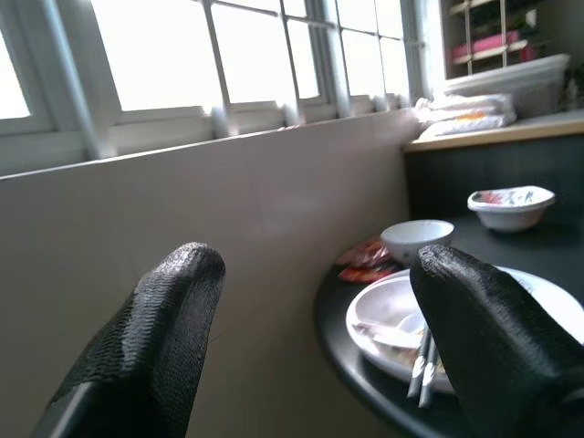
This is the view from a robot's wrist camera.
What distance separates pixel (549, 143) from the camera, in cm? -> 76.2
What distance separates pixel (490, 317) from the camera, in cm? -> 6.7
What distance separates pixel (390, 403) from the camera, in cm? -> 31.5
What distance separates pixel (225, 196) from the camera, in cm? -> 45.7
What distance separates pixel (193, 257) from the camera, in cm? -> 8.5
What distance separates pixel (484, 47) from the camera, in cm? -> 114.6
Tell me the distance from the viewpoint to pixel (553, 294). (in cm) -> 36.6
